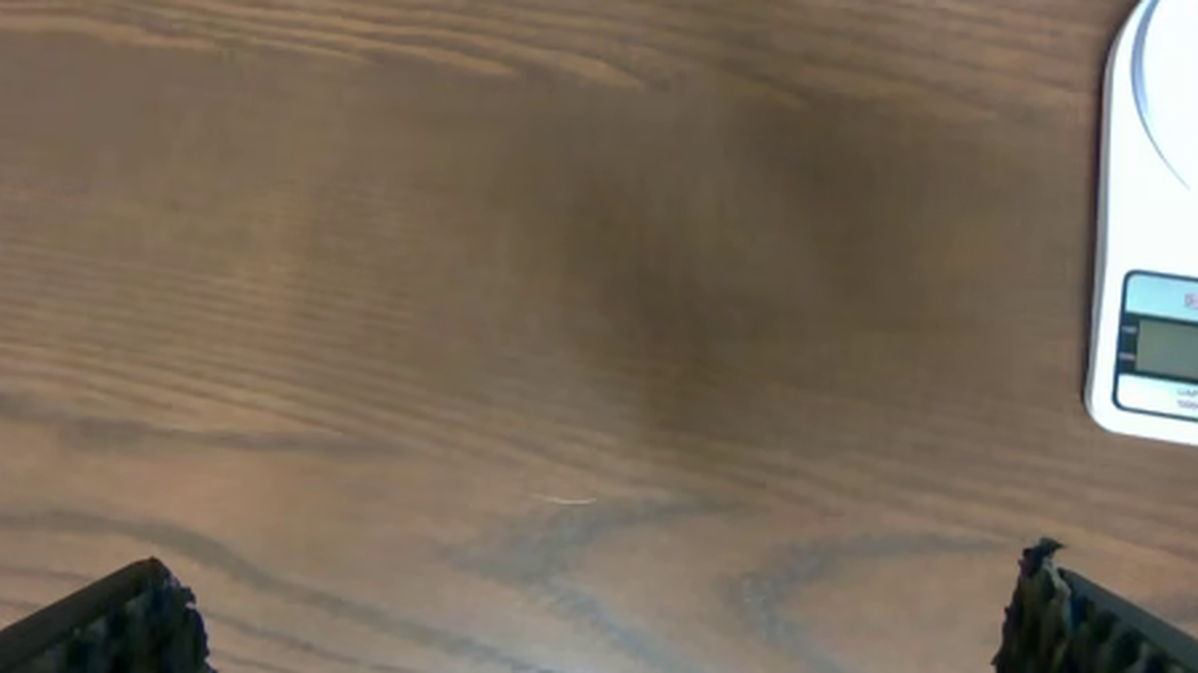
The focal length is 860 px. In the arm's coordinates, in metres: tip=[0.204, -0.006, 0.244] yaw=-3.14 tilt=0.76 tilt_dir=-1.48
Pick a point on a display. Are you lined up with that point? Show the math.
Display: pixel (1194, 353)
Spot straight below the gripper: (655, 593)
Offset right in the picture ≈ 0.206 m
Offset up in the picture ≈ 0.088 m
Picture right, in the arm's axes = (cos(yaw), sin(yaw)) = (cos(-3.14), sin(-3.14)) = (-1.000, -0.002)
Picture up, in the arm's axes = (-sin(yaw), cos(yaw)) = (0.002, -1.000)
Move = offset right × picture right + offset up × picture up = 0.206 × (-1.000, -0.002) + 0.088 × (0.002, -1.000) = (-0.206, -0.088) m
New position = tip + move = (0.204, -0.006) + (-0.206, -0.088) = (-0.002, -0.094) m
Distance to move = √((-0.206)² + (-0.088)²) = 0.224 m
Lined up (within 0.02 m)? 0.224 ≥ 0.02, so no
